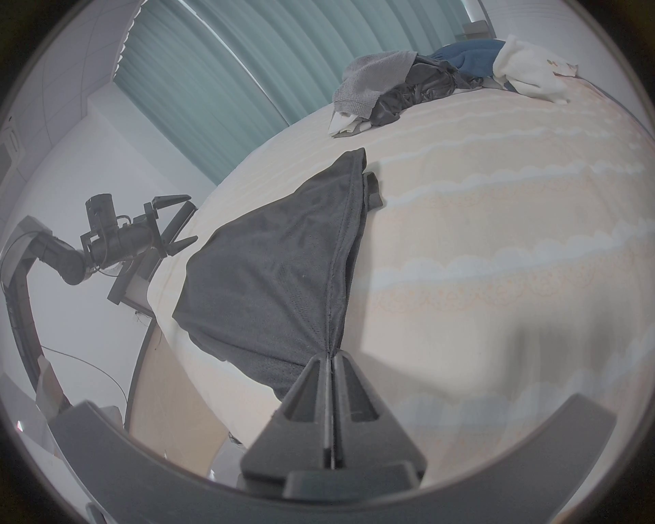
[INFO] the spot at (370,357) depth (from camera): 4 in
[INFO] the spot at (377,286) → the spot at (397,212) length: 3 in
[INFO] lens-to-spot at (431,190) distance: 5 in
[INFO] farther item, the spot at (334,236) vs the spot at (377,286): the spot at (334,236)
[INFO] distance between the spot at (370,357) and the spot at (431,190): 5 in
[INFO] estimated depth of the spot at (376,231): 5 in
